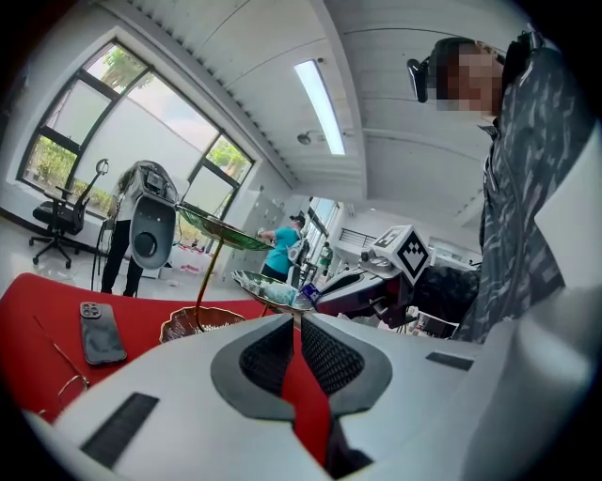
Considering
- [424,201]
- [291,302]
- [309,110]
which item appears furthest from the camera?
[424,201]

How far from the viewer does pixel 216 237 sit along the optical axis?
0.194 metres

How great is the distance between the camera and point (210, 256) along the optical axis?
87.49 inches

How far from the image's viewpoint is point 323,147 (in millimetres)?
2190

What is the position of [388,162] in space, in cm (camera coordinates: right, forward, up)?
(141.1, 188.1, 126.4)

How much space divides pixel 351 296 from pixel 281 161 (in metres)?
3.451

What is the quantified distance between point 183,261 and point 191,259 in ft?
0.408

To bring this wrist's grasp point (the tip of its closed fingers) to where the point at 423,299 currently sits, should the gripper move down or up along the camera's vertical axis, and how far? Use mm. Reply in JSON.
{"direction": "down", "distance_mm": 42}

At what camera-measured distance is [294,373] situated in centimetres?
29.0

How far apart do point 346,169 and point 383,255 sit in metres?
2.822

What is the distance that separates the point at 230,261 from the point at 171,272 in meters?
0.975

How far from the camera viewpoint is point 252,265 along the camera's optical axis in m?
2.808

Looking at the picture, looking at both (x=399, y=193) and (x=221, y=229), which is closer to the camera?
(x=221, y=229)

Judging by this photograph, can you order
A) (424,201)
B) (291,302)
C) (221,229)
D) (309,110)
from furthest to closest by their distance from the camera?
(424,201) → (309,110) → (291,302) → (221,229)

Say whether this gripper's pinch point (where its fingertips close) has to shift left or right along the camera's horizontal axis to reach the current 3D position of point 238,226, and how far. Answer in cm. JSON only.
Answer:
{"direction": "left", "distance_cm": 109.0}

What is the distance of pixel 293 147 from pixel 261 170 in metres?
0.818

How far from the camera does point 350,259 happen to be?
16.639 feet

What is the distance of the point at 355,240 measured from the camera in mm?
4615

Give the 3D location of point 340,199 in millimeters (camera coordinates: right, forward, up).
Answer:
(908, 3029, 950)

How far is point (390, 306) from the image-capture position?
0.192m

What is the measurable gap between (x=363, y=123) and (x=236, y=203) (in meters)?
2.502

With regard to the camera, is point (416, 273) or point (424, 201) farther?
point (424, 201)

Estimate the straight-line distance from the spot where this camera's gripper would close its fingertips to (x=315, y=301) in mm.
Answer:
100

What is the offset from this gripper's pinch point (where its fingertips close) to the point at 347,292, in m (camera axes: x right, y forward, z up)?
(0.058, 0.077, -0.017)

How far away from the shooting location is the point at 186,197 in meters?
2.040

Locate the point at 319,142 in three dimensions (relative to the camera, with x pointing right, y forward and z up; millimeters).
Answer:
(326, 2109, 1692)

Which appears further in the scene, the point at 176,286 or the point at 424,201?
the point at 424,201
